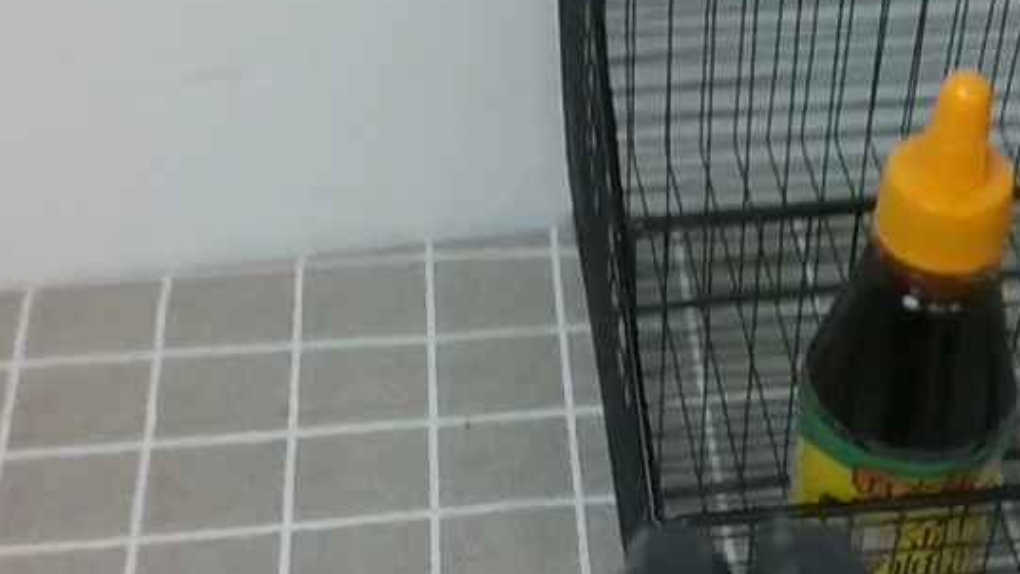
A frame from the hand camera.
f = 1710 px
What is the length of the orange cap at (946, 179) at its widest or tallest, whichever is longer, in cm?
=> 4.9 centimeters.
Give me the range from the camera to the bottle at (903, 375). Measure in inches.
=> 16.9 inches.
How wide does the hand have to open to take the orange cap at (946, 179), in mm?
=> 30 millimeters.
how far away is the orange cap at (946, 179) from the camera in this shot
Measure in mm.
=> 399 millimeters.
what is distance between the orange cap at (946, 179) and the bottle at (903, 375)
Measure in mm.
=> 58 millimeters.
